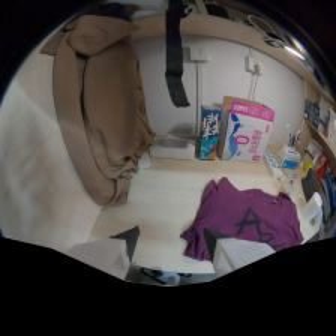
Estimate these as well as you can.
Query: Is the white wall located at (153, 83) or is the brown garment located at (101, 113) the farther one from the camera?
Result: the white wall
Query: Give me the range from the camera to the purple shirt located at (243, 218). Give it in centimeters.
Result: 32.3 centimeters
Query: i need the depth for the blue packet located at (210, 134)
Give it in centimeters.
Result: 48.8 centimeters
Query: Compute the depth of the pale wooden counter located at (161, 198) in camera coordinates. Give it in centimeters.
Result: 42.9 centimeters
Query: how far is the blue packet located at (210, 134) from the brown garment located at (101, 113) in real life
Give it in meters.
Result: 0.397 meters
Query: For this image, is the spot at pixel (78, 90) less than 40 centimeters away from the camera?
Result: yes
